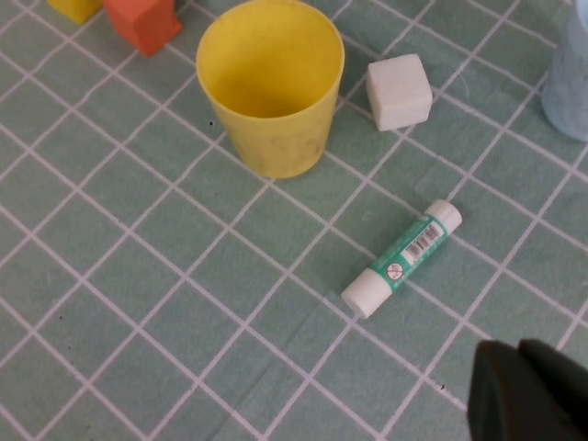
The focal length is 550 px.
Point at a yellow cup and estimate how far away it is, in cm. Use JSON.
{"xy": [271, 83], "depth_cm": 39.2}
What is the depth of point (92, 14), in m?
0.47
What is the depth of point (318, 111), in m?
0.32
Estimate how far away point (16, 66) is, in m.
0.45
